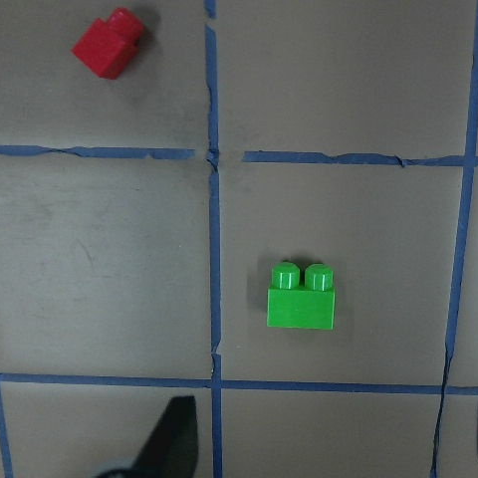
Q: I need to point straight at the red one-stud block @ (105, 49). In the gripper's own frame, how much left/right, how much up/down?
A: left 176 millimetres and up 195 millimetres
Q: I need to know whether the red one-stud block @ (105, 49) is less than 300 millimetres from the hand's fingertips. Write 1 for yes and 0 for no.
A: 0
